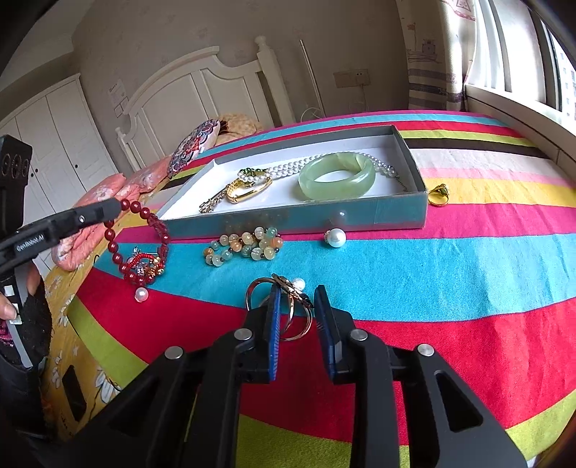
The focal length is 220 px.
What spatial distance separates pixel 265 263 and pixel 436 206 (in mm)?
154

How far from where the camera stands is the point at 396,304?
115 mm

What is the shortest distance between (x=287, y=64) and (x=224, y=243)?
113.1 centimetres

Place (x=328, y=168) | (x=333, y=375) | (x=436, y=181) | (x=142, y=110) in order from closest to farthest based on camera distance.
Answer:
(x=333, y=375)
(x=436, y=181)
(x=328, y=168)
(x=142, y=110)

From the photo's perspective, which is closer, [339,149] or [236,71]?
[339,149]

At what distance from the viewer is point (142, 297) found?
18.0 cm

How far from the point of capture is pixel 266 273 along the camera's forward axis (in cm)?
16.6

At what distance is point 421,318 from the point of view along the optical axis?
0.339 ft

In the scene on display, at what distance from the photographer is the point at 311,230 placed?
178 mm

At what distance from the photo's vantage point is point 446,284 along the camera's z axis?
110 mm

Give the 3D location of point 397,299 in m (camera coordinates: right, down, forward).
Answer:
(0.064, 0.036, 0.117)

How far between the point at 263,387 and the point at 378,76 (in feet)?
4.000

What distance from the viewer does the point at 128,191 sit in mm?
1087

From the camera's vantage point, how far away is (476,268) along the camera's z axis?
0.107m

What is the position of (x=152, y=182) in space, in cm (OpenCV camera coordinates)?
(-86.4, -35.2, 117.8)

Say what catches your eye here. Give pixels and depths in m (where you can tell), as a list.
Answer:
- pastel bead bracelet (244, 248)
- striped cloth (468, 266): 0.111 m
- pearl earring (336, 238): 0.156 m
- gold ring (439, 194)

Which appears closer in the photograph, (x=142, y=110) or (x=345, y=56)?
(x=345, y=56)

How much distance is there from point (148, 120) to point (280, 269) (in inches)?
70.13
